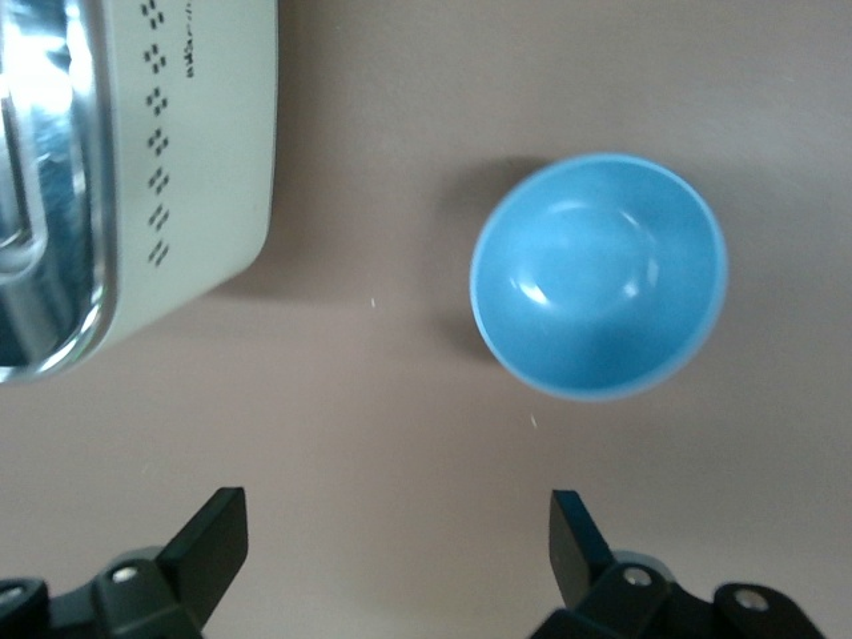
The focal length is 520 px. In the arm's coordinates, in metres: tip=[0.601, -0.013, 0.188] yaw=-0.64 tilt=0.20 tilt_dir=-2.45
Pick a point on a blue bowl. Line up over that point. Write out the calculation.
Blue bowl: pixel (599, 269)
Spot straight below the gripper: (428, 339)
Error right in the image ≈ 0.105 m
Error up in the image ≈ 0.050 m
Image right, in the arm's axes = (cos(yaw), sin(yaw)) = (cos(-0.64), sin(-0.64)) = (0.802, -0.597)
Image up, in the arm's axes = (-sin(yaw), cos(yaw)) = (0.597, 0.802)
Move = error right × image right + error up × image up = 0.105 × (0.802, -0.597) + 0.050 × (0.597, 0.802) = (0.114, -0.023) m
New position = tip + move = (0.601, -0.013) + (0.114, -0.023) = (0.715, -0.036) m
Distance to move = √(0.114² + (-0.023)²) = 0.116 m
Lined up to begin with (within 0.02 m)? 0.116 ≥ 0.02, so no
